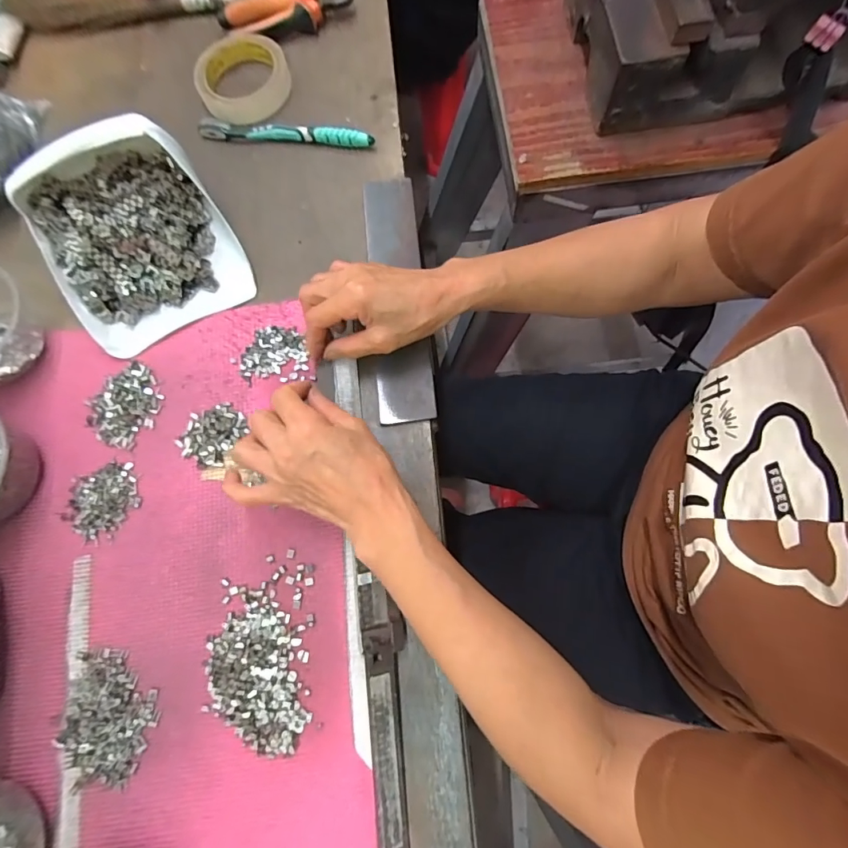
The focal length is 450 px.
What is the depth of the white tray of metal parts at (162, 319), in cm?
40.8
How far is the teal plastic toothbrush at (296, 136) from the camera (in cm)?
47.2
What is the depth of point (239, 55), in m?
0.481
